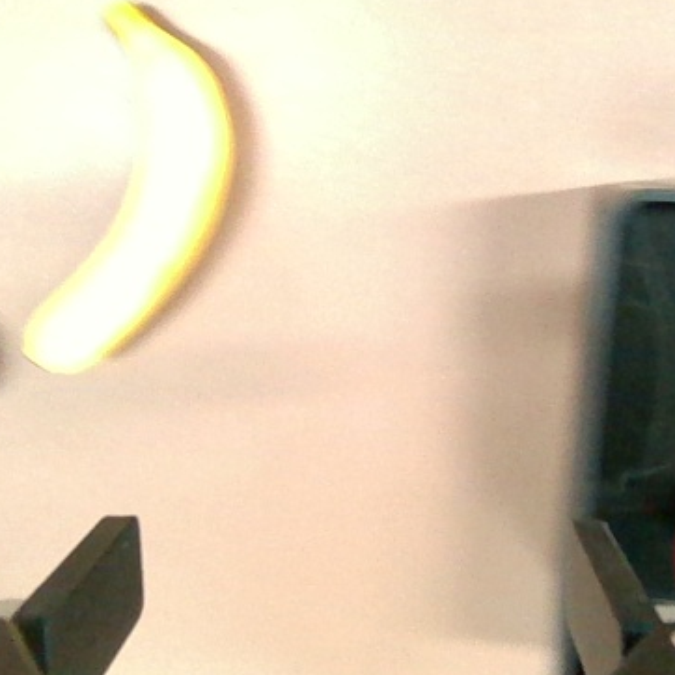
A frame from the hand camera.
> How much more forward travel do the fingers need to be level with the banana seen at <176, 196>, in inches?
7.0
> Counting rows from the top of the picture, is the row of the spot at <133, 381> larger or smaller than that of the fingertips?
smaller
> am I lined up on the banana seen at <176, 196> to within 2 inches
no
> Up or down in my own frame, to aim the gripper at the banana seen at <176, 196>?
up
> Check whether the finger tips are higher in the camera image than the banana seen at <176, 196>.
no
